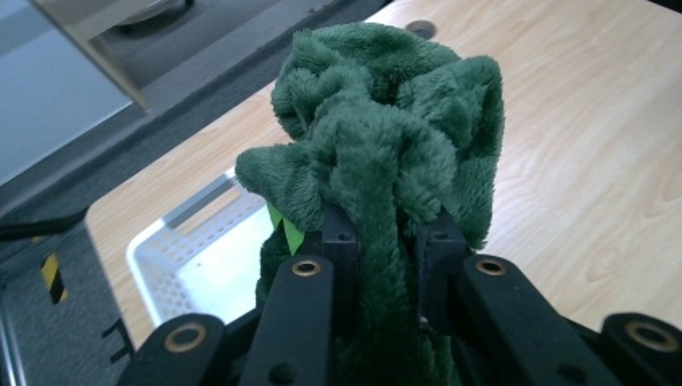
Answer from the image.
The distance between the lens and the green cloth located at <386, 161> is 8.3 centimeters.
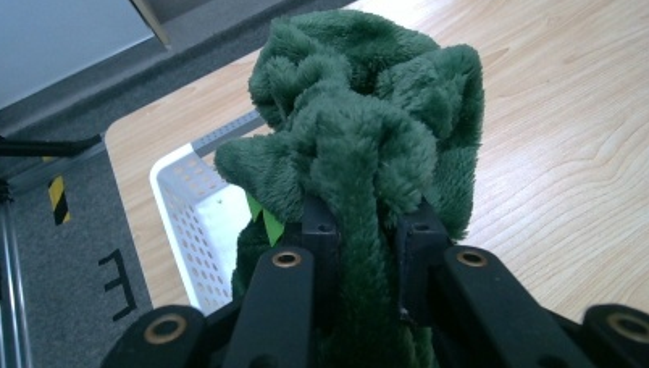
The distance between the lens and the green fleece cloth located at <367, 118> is 8.2 centimeters.
